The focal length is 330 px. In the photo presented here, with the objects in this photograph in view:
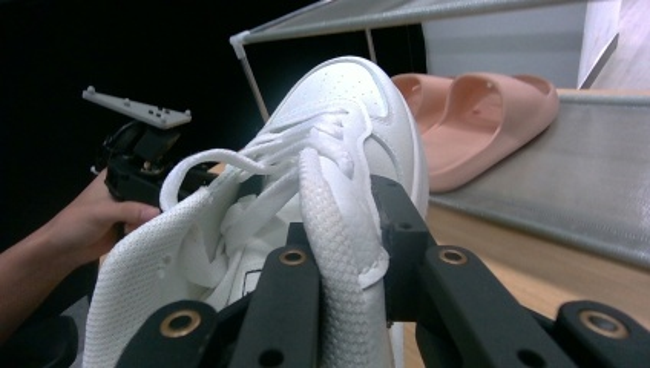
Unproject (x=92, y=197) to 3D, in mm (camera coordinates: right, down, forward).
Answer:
(-223, 13, 318)

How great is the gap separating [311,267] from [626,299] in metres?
0.26

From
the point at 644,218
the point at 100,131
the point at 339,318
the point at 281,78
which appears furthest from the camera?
the point at 281,78

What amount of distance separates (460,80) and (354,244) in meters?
0.39

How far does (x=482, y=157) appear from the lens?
1.147 ft

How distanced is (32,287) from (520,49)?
6.156 feet

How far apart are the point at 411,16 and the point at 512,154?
0.713 feet

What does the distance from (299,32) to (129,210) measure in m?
0.24

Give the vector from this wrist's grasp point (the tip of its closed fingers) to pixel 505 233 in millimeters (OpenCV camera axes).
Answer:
(151, 38, 182)

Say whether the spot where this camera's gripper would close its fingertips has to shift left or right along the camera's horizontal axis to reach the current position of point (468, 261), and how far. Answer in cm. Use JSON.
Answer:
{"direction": "right", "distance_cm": 2.2}

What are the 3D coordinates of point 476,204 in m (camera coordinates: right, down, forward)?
(0.150, 0.021, 0.329)

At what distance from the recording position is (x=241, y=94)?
1258mm

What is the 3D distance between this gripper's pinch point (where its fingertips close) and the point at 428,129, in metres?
0.34

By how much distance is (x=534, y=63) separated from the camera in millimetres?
1553

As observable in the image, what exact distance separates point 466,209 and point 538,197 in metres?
0.07

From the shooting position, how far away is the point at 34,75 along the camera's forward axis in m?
0.88

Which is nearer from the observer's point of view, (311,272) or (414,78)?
(311,272)

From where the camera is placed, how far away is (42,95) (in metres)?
0.90

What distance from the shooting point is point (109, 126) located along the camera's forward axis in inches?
40.24

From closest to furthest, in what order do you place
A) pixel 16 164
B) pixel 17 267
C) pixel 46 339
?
pixel 17 267, pixel 46 339, pixel 16 164

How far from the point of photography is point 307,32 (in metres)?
0.33

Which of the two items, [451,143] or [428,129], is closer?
[451,143]

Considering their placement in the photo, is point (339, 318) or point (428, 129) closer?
point (339, 318)

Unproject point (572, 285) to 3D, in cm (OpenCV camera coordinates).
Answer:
(18.0, 7.5, 24.0)

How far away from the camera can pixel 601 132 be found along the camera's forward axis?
1.185 feet

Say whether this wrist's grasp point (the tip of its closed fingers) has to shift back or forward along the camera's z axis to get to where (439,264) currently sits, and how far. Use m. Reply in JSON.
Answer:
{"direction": "back", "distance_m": 0.043}

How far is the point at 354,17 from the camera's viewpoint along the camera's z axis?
29.6cm
